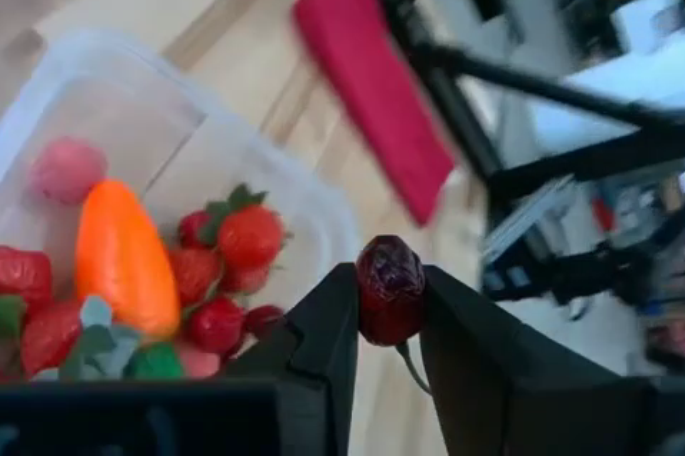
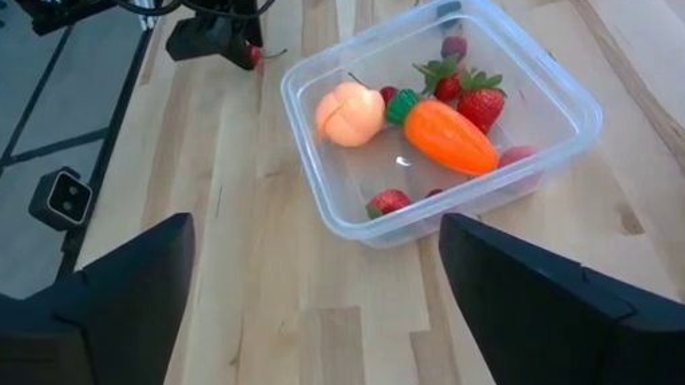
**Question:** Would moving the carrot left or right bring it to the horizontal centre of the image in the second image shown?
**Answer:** left

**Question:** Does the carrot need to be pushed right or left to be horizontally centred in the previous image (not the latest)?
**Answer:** right

